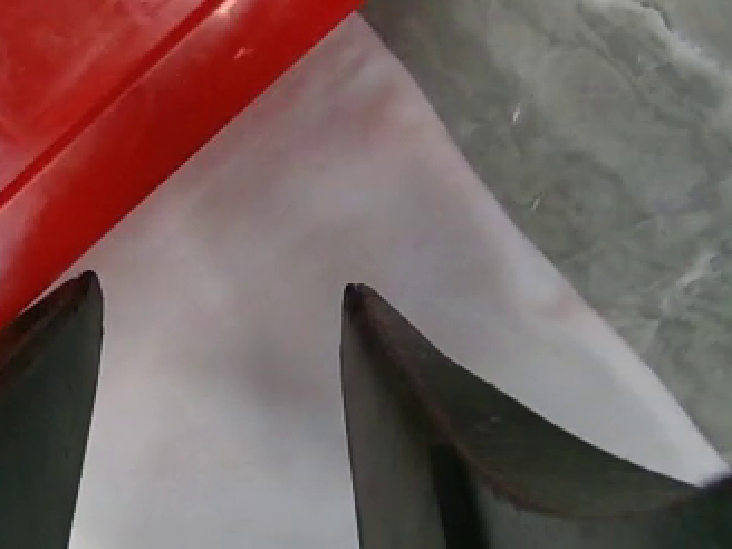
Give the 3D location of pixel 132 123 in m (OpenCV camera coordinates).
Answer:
(-0.039, -0.025, 0.140)

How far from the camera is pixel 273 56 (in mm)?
137

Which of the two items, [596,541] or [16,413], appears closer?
[596,541]

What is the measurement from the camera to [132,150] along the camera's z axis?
141mm

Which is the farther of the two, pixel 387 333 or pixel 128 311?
pixel 128 311

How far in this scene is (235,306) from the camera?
7.81 inches

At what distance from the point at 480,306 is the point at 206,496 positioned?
3.07 inches

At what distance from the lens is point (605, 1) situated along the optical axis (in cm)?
19.1

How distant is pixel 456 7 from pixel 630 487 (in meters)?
0.136

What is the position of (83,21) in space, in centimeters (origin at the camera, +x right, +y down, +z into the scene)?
(-6.0, -5.4, 17.6)

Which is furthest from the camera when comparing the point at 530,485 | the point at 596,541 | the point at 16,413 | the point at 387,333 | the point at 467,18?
the point at 467,18

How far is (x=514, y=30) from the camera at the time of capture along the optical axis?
0.191 metres

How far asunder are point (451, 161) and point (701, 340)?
0.072 meters

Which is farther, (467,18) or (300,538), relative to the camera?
(300,538)

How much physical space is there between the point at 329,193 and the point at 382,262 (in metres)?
0.020

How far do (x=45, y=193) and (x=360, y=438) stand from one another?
0.067 metres

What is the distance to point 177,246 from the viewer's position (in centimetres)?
19.3

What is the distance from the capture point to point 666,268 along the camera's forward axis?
8.16 inches

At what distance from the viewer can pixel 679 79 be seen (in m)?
0.197

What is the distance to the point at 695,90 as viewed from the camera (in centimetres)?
19.8

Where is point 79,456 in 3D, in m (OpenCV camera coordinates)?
(-0.043, 0.028, 0.130)

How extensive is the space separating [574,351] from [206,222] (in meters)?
0.089

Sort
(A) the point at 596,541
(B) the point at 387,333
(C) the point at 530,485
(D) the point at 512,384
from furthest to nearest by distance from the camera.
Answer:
(D) the point at 512,384
(B) the point at 387,333
(C) the point at 530,485
(A) the point at 596,541
